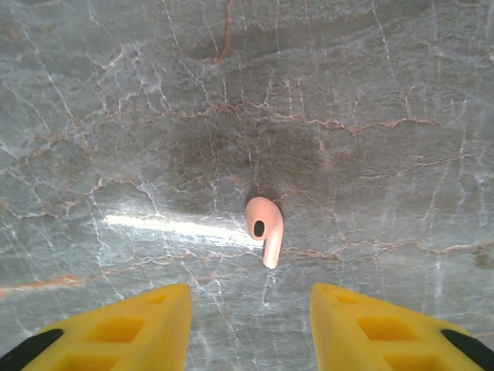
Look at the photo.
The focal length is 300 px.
Laterally, the pale pink earbud at pixel 263,214 lies away from the gripper tips by 0.4 centimetres to the right.
In the tool frame, the up-or-down offset from the tool line to the pale pink earbud at pixel 263,214 is 1.6 centimetres up.
The forward distance from the fingertips along the gripper's pointing direction to the pale pink earbud at pixel 263,214 is 2.3 centimetres.
